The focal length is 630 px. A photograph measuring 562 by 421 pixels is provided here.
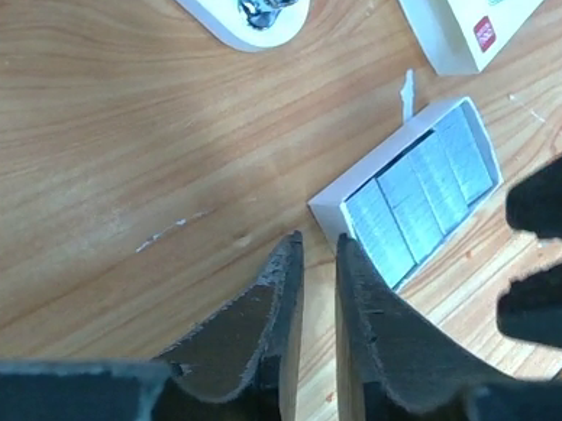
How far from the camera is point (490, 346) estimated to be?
0.200 m

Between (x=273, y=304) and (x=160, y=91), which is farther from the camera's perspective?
(x=160, y=91)

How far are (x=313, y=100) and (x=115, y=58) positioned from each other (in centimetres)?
5.1

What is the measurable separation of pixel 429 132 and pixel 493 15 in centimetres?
4.1

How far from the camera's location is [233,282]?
0.482ft

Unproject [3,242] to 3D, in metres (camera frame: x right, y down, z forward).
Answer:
(-0.051, 0.006, 0.120)

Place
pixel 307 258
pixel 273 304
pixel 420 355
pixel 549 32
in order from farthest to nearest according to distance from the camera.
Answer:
pixel 549 32, pixel 307 258, pixel 273 304, pixel 420 355

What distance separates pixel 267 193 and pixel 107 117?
0.041 meters

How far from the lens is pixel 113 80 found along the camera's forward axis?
0.424ft

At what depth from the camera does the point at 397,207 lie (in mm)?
156

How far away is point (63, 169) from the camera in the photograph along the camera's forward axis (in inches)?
4.92

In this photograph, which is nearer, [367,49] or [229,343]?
[229,343]

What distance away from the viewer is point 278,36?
0.141 m

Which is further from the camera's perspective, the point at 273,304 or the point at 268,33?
the point at 268,33

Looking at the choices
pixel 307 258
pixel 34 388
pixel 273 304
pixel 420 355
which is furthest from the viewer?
pixel 307 258

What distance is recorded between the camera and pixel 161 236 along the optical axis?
5.38 inches

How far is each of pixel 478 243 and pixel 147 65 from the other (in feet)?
0.385

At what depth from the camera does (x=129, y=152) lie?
13.2 cm

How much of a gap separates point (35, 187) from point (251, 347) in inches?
2.41

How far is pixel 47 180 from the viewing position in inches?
4.86

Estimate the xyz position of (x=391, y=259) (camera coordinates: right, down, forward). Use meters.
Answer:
(0.028, 0.012, 0.156)

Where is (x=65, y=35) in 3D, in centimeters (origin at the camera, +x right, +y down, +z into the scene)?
(-4.2, -3.4, 12.4)

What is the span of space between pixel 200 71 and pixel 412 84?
0.067m
